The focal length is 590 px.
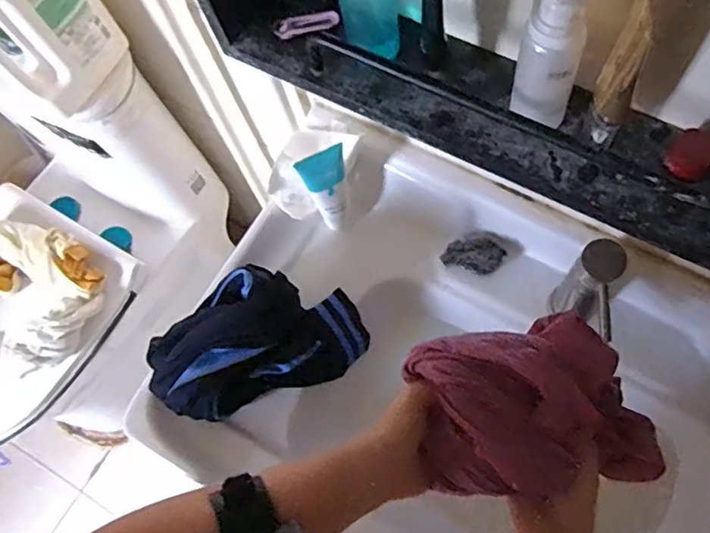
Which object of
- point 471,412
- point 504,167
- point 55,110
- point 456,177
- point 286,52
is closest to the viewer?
point 471,412

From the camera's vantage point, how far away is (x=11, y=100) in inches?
39.18

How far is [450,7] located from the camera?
1.604ft

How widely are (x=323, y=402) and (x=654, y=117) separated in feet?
1.645

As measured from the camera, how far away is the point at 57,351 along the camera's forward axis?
3.583 ft

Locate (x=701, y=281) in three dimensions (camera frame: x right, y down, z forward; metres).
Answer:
(0.419, 0.018, 0.673)

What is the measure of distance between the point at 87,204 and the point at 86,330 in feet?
1.407

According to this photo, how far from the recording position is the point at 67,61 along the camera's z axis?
0.811 meters

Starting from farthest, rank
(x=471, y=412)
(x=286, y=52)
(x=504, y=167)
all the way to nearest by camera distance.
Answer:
(x=286, y=52)
(x=504, y=167)
(x=471, y=412)

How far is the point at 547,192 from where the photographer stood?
460mm

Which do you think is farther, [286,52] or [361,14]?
[286,52]

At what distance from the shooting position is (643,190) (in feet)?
1.462

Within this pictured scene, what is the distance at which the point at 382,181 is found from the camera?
783mm

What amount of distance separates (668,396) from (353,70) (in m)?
0.551

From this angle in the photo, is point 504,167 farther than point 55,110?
No

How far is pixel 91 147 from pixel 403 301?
0.569 metres

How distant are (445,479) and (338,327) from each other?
348mm

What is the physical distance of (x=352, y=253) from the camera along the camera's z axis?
2.675ft

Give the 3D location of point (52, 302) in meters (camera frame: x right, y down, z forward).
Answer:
(-0.573, 0.072, 1.185)

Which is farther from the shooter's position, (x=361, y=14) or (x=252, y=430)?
(x=252, y=430)

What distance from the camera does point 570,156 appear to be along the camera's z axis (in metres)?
0.464

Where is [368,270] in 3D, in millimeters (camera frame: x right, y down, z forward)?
(22, 6, 817)

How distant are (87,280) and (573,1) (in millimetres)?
998
